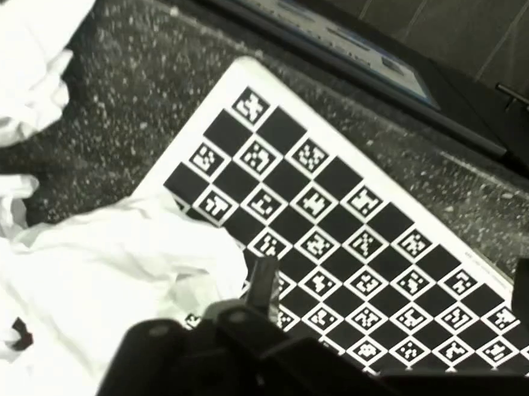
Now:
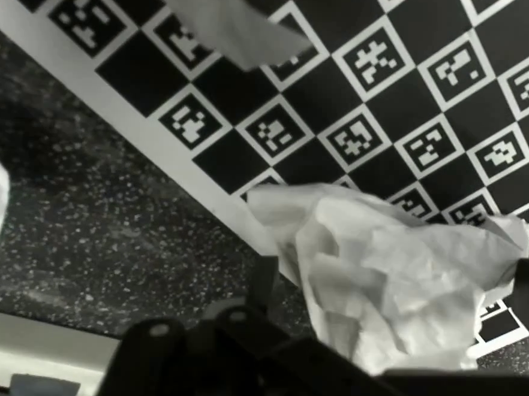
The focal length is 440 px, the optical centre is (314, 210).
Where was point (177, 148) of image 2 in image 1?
hidden
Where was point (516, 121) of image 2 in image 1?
[366, 334]
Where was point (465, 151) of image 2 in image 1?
[345, 349]
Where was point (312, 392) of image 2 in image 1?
on the gripper
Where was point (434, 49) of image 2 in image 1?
[306, 310]
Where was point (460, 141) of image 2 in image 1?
[340, 345]
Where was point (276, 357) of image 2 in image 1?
on the gripper
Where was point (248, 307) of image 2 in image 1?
on the gripper
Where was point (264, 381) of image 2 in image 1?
on the gripper
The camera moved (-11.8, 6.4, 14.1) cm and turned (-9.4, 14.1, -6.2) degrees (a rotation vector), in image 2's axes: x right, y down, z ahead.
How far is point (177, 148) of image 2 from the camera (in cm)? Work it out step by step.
Match in image 1: hidden, so can't triangulate
Estimated depth ≈ 15.4 cm
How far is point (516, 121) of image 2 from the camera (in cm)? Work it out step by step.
Match in image 1: (366, 334)
Lens distortion: small
Without the rotation = (366, 334) rotated by (9.4, -14.1, 6.2) degrees = (248, 258)
Disparity in x = 248 - 516 = -268 px
Pixels from centre = 248 - 314 = -66 px
Depth = (focal length * move right - pixels from centre * move ahead) / disparity = (440 * (-11.8) - (-66) * 14.1) / (-268) = (-5192 - (-930.6)) / (-268) = -4261.4 / (-268) = 15.9 cm
